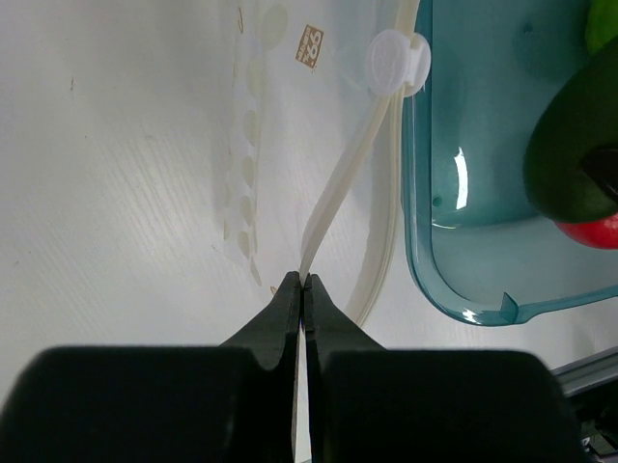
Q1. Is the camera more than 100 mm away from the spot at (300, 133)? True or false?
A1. True.

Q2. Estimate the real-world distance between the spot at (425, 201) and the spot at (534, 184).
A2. 60 mm.

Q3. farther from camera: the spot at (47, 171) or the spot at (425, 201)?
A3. The spot at (47, 171).

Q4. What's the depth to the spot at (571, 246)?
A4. 326 mm.

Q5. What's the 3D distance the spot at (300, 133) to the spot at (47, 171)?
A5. 168 mm.

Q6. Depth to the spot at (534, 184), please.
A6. 206 mm.

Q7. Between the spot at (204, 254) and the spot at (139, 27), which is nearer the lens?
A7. The spot at (139, 27).

